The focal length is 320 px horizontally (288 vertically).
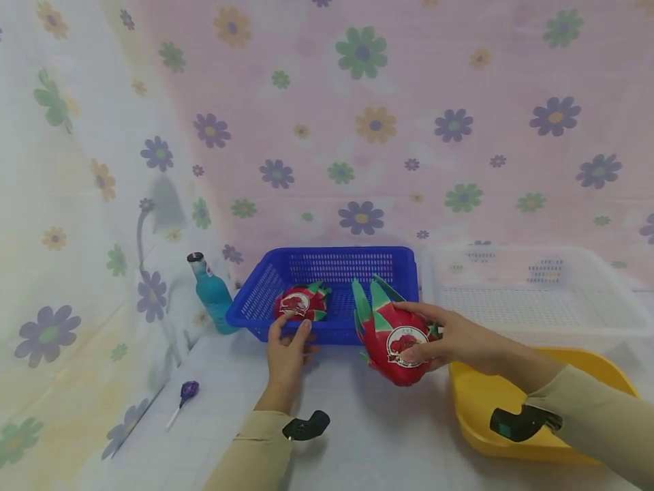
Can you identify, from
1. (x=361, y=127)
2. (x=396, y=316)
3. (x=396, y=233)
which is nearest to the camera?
(x=396, y=316)

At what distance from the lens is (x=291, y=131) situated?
23.17 inches

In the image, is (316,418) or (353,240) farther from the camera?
(353,240)

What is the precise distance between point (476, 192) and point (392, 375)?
0.414 m

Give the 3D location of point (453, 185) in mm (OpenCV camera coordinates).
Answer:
(245, -128, 598)

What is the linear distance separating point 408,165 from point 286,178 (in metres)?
0.245

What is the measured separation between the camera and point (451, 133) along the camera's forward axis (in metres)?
0.535

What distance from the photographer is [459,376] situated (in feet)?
1.589

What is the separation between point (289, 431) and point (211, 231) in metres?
0.468

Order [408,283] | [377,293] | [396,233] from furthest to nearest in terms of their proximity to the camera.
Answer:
[396,233]
[408,283]
[377,293]

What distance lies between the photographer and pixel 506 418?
329 millimetres

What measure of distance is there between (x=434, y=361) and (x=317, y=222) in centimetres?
40.7

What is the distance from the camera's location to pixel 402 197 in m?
0.635

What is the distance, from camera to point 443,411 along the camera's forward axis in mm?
482

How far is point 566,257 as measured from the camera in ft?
2.087

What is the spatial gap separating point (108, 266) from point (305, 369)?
0.360 meters

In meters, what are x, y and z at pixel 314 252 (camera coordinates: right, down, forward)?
(-0.029, 0.019, 0.787)

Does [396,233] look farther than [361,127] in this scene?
Yes

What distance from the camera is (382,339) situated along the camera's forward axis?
412mm

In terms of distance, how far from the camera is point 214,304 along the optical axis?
0.659 meters

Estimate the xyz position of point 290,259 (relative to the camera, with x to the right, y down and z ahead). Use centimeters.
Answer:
(-8.6, 3.8, 78.8)

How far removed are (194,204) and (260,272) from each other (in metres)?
0.201

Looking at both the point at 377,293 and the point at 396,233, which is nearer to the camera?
the point at 377,293
